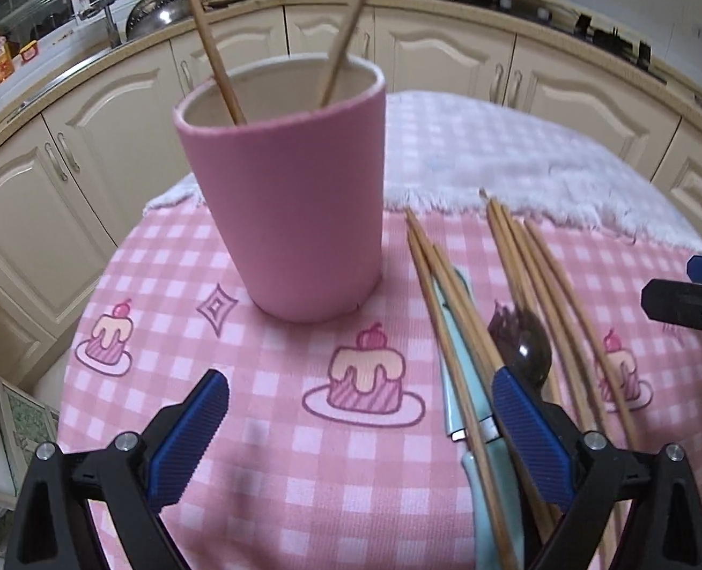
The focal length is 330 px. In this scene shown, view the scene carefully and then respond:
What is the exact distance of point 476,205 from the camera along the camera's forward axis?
0.704 feet

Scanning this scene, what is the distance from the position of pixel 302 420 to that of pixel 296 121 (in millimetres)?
122

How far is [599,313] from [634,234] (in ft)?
0.350

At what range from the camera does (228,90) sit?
12.1cm

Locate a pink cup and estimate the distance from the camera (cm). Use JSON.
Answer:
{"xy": [284, 199], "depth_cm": 10.7}

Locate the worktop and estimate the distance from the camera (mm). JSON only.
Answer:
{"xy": [260, 457], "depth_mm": 130}

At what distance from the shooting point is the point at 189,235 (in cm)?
21.3

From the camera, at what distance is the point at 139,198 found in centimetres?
91.3

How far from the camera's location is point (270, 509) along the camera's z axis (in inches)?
4.55

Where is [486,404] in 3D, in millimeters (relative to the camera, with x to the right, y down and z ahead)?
(60, 54, 133)

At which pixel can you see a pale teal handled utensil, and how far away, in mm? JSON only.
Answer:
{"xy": [508, 492], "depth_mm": 109}

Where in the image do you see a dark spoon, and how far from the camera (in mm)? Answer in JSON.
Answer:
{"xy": [531, 349], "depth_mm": 148}

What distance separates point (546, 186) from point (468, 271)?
0.407ft

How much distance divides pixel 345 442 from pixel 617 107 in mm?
781

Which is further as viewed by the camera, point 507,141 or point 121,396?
point 507,141

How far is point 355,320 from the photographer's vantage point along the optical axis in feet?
0.560

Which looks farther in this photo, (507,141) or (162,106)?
(162,106)

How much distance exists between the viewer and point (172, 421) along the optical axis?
79 millimetres

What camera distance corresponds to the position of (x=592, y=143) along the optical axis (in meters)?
0.282

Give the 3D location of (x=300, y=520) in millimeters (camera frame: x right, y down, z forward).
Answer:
(-22, 100, 113)

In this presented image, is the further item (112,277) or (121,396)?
(112,277)
